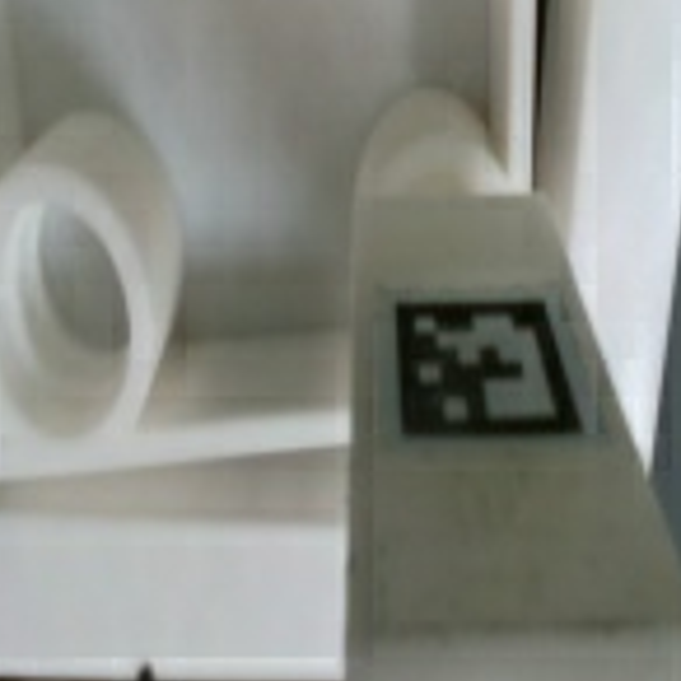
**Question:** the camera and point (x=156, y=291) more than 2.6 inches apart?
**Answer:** Yes.

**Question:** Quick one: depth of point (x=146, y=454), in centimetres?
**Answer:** The camera is 15.0 centimetres from point (x=146, y=454).

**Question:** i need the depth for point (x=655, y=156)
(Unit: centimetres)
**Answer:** 13.1 centimetres from the camera.

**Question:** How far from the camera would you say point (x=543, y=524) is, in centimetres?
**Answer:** Its depth is about 7.4 centimetres.

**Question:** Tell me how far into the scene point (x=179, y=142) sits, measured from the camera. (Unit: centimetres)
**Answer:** The camera is 16.3 centimetres from point (x=179, y=142).

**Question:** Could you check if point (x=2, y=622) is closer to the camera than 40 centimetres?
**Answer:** Yes.

